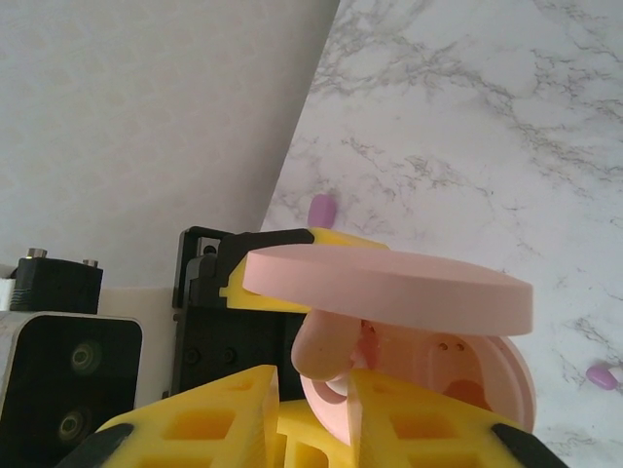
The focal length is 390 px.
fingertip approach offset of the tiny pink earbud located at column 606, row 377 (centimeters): 17.3
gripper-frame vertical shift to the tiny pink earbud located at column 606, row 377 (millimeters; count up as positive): -177
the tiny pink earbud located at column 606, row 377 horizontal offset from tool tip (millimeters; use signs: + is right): +250
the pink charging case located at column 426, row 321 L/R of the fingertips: right
